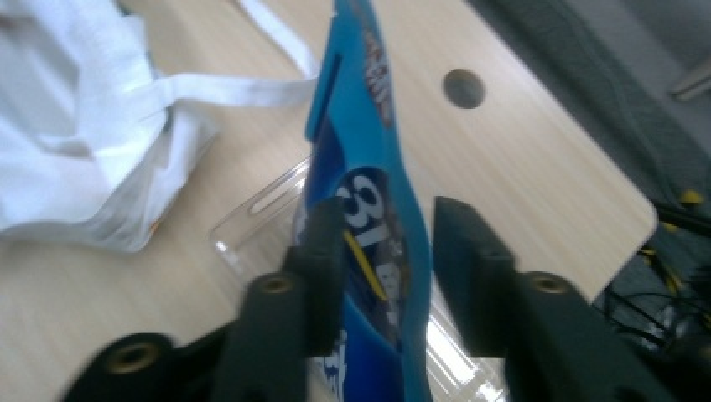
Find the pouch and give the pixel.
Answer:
(369, 208)

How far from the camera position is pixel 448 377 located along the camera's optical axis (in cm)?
32.4

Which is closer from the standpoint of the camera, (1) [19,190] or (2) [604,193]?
(1) [19,190]

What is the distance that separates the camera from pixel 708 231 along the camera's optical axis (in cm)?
103.6

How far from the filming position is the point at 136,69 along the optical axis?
11.28 inches

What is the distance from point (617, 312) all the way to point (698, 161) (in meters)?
0.675

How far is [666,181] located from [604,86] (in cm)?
39.6

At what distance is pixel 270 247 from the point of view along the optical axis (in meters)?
0.326

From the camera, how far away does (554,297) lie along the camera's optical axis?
0.065m

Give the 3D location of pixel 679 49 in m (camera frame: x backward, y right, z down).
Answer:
(-1.411, 1.265, -0.591)

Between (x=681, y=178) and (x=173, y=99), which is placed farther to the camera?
(x=681, y=178)

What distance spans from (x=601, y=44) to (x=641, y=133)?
36.5 centimetres

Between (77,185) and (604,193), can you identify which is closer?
(77,185)

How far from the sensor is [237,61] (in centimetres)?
36.7

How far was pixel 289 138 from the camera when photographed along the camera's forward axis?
1.162 feet

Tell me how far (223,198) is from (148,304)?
0.106m

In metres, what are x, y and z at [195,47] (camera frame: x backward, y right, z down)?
(-0.363, -0.160, -0.154)

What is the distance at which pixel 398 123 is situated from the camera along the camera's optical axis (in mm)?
379
